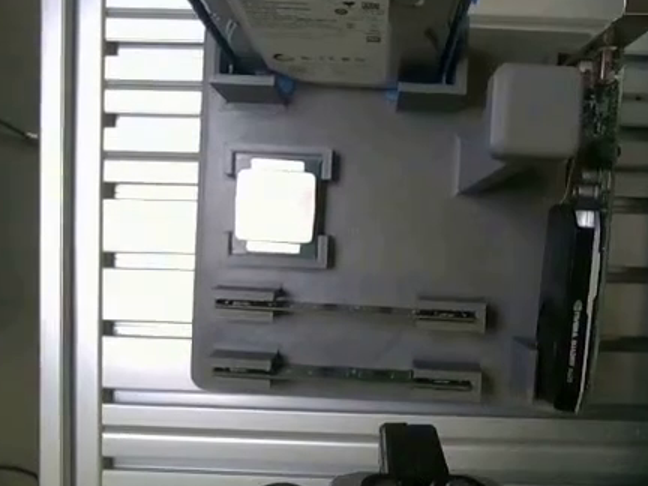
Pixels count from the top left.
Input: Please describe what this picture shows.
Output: The picture shows an overhead view of computer components held in a grey fixture that rests on a slatted metal surface.
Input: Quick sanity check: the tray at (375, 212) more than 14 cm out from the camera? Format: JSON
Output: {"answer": true}
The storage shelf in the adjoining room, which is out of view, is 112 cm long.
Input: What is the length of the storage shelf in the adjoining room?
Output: The storage shelf is 112 cm long.
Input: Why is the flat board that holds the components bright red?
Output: The board that holds the components is grey, not bright red.
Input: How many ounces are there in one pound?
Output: 16 ounces
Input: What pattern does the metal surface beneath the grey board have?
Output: Parallel slats or grooves
